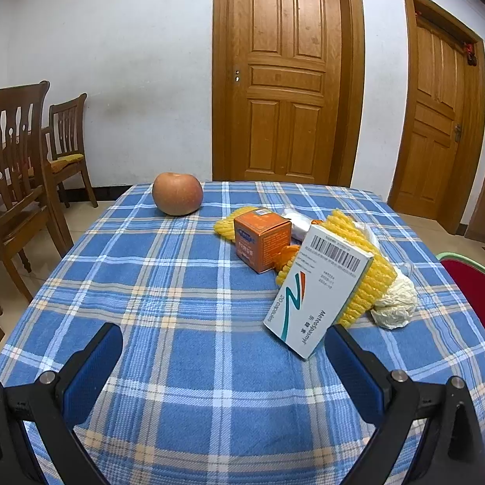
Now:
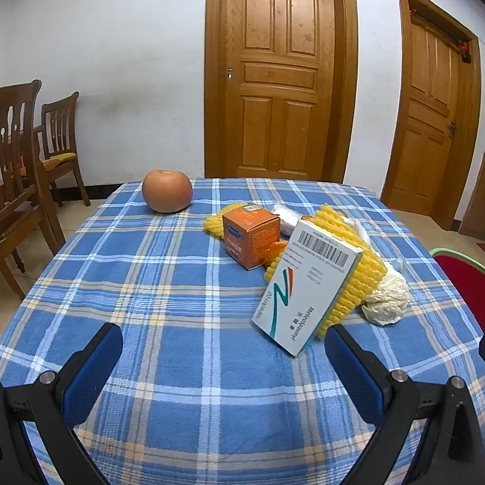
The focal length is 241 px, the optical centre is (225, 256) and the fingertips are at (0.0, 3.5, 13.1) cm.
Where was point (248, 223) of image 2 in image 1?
[260, 227]
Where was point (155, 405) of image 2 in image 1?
[166, 407]
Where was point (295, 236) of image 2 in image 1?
[308, 240]
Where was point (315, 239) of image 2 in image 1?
[327, 244]
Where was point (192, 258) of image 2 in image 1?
[202, 261]
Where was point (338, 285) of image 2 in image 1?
[349, 290]
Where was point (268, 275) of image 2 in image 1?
[280, 279]
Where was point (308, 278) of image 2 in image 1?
[320, 282]
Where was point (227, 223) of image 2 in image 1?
[238, 227]
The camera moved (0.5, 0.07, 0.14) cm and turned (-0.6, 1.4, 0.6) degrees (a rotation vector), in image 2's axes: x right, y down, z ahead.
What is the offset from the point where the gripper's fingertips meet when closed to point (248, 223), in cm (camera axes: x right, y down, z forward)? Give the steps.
Same point in image 1: (260, 227)
Lens distortion: small
Corrected for the turn = (260, 227) rotated by (0.6, -1.4, -0.6) degrees = (254, 224)
Disparity in x = 254 - 248 = 6 px, too small to triangulate
Depth ~ 22.9 cm
Right of the camera = (x - centre x) * depth / focal length = (248 - 225) * 22.9 / 241 = 2.2 cm
Down from the camera = (y - centre y) * depth / focal length = (223 - 256) * 22.9 / 241 = -3.1 cm
Offset = (right, down, depth) - fingertips = (2.2, -3.1, 22.9) - (0.0, 3.5, 13.1) = (2.2, -6.6, 9.8) cm
Would the fingertips close on that exact spot? no
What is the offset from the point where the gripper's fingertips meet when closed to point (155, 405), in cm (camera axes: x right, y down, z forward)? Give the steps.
Same point in image 1: (166, 407)
Lens distortion: too large to triangulate
Depth ~ 13.6 cm
Right of the camera ~ -4.7 cm
Down from the camera ~ 10.1 cm
Offset = (right, down, depth) - fingertips = (-4.7, 10.1, 13.6) - (0.0, 3.5, 13.1) = (-4.7, 6.6, 0.5) cm
Would the fingertips close on that exact spot? no
